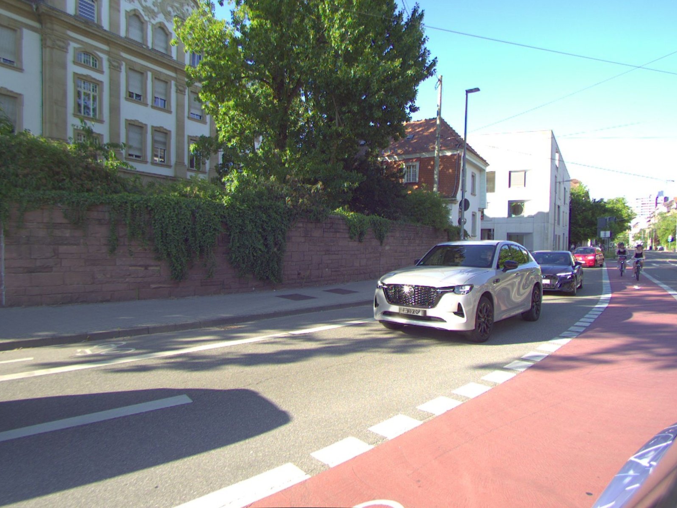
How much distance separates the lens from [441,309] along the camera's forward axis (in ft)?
22.4

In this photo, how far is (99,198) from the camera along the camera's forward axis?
933cm

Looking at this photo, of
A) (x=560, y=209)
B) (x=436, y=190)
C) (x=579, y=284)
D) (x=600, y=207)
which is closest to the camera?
(x=579, y=284)

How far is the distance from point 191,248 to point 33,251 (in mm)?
3460

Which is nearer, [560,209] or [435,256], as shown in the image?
[435,256]

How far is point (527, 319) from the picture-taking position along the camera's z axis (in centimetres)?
909

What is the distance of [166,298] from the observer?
10.2m

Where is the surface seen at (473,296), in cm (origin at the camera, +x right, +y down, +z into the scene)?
(209, 64, 674)

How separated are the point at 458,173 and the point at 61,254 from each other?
1026 inches

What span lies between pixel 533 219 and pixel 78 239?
48.1 metres

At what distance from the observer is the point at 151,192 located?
10551 mm

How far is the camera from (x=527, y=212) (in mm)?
49264

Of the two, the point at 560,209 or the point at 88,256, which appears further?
the point at 560,209

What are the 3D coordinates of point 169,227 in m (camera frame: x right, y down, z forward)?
(-4.24, -0.64, 10.25)

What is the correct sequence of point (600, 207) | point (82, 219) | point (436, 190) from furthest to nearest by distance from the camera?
point (600, 207) > point (436, 190) > point (82, 219)

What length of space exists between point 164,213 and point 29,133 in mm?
3631

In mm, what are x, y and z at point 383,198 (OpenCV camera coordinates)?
(2304, -2744, 21759)

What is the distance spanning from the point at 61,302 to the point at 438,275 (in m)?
8.11

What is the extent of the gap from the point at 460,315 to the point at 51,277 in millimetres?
8604

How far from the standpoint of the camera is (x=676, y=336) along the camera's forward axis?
24.9 feet

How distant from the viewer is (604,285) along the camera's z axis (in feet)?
53.2

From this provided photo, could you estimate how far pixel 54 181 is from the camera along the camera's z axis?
360 inches

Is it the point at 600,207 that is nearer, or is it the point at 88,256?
the point at 88,256
